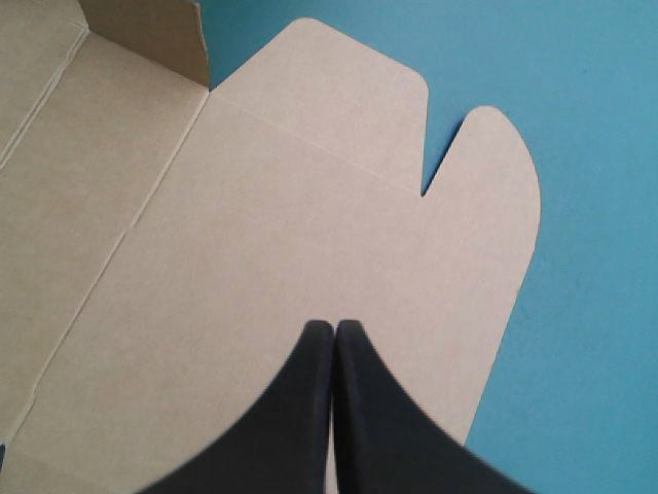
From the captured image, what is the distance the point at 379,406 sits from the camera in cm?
8.2

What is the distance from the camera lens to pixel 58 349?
33.8 centimetres

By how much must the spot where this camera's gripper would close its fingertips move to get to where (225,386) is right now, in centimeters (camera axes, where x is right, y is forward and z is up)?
(-7.1, 22.8, -8.0)

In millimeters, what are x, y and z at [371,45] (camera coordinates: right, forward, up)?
(36, 414, 144)

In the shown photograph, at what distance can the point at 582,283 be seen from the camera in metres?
0.407

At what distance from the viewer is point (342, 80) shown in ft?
1.325

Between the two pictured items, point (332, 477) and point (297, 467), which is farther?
point (332, 477)

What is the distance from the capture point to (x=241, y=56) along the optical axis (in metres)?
0.393

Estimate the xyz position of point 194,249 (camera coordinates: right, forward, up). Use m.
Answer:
(-0.095, 0.363, -0.019)

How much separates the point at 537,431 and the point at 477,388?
55 mm

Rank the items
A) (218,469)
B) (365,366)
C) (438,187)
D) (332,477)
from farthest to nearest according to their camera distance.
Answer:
(438,187), (332,477), (365,366), (218,469)

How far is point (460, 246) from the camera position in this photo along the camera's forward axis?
0.395 m

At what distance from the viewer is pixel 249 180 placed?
378mm

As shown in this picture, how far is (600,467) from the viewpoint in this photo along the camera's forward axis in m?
0.383

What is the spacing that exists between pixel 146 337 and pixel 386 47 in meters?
0.287

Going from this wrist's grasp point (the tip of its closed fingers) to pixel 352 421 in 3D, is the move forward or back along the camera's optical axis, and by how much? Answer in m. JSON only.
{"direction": "back", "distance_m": 0.043}

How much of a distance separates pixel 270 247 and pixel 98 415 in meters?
0.157

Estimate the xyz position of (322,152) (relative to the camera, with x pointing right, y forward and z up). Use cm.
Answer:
(-0.4, 39.1, 5.4)

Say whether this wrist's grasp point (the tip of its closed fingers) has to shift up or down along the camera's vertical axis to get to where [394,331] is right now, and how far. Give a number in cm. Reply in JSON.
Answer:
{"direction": "down", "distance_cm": 4.8}

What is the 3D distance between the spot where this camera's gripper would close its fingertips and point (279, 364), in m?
0.248

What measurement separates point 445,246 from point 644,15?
0.293 meters

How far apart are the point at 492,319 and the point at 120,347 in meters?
0.269

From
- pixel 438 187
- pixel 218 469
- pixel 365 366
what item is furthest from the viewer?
pixel 438 187

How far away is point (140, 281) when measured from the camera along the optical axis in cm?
35.3

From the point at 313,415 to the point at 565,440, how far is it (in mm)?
376

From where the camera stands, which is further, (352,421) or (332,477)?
(332,477)
